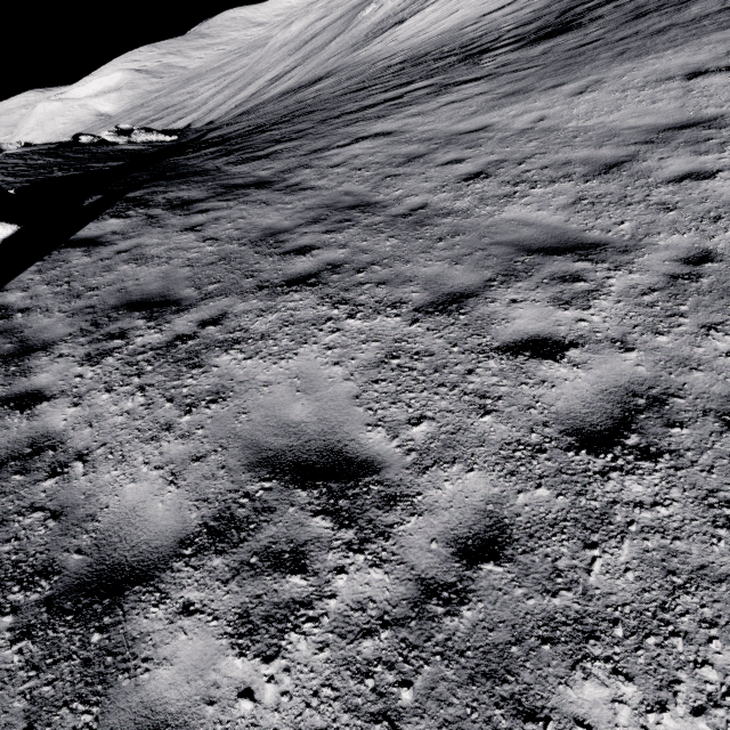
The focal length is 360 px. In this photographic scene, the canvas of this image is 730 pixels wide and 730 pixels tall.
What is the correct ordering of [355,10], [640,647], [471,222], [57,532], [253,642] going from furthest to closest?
[355,10] → [471,222] → [57,532] → [253,642] → [640,647]

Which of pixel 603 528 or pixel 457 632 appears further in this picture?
pixel 603 528

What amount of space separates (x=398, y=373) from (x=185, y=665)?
8.98 ft

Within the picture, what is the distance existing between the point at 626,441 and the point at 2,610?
4.86m

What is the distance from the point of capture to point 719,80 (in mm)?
6793

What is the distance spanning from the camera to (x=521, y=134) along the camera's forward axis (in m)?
7.88

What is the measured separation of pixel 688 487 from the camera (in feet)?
8.24

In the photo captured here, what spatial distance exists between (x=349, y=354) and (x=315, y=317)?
85cm

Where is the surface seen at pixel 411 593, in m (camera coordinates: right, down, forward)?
(0.30, 1.50, 2.40)

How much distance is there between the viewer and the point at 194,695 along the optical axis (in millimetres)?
2232

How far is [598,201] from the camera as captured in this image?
5.36m

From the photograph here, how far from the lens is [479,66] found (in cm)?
1366

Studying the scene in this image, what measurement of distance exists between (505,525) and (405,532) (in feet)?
2.33

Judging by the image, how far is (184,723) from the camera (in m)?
2.15

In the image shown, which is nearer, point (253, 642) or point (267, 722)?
point (267, 722)

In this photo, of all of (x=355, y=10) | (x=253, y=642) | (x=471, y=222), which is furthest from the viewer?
(x=355, y=10)

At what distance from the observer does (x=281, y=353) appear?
4223mm

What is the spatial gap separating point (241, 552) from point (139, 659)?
0.84 m

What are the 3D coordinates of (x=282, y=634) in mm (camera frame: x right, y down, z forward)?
(-536, 1749, 2367)

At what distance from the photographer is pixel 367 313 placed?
445 cm

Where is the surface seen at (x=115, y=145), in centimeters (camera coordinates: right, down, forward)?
(-1527, -1345, 2236)

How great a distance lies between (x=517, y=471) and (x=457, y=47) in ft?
73.3
